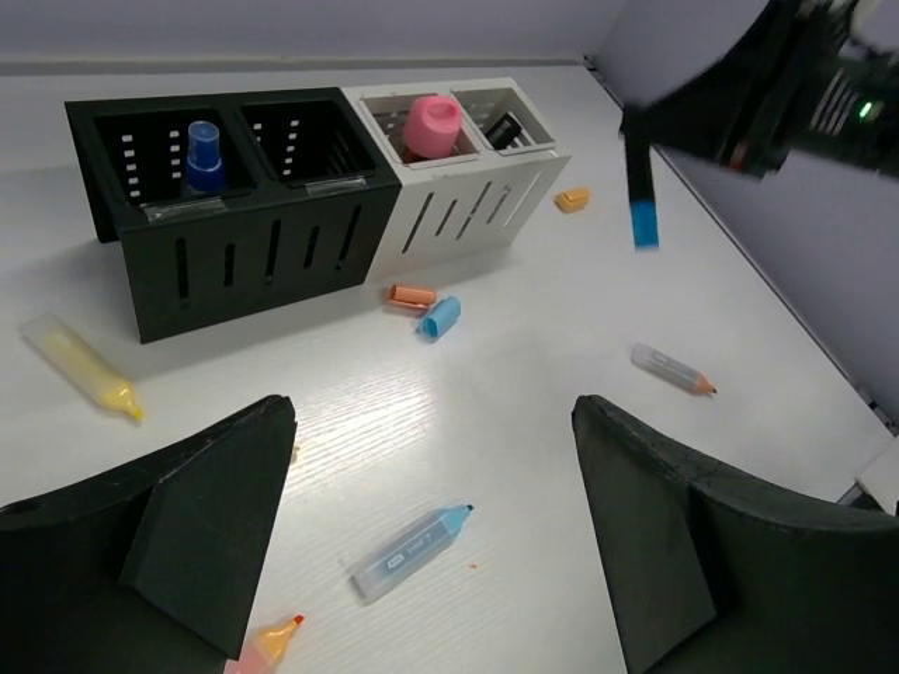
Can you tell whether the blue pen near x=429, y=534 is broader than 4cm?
No
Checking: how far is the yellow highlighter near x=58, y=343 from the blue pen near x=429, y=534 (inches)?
Close to 11.4in.
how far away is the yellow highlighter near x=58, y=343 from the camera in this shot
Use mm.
374mm from the camera.
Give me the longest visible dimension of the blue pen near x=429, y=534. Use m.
It comes to about 0.102m.
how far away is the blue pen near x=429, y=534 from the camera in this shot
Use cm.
It's roughly 39.5cm from the lens.
